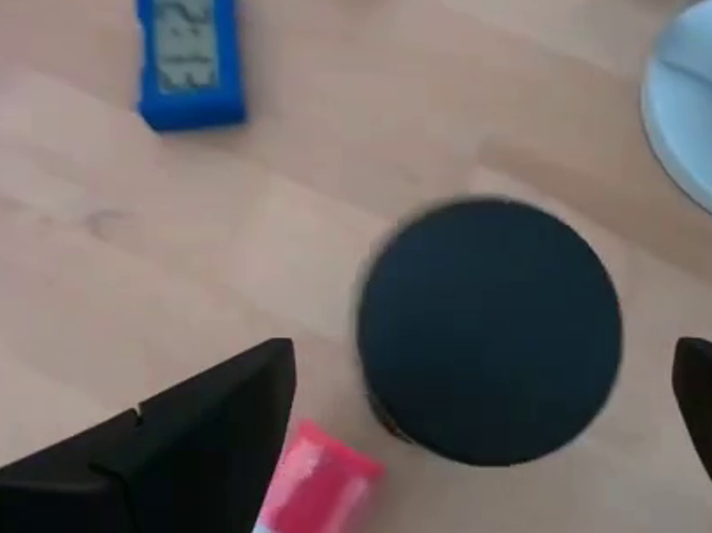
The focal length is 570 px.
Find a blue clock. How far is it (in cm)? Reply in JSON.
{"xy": [192, 99], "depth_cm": 19.6}
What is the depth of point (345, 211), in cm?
20.5
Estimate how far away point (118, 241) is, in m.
0.196
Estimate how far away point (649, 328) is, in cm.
20.1
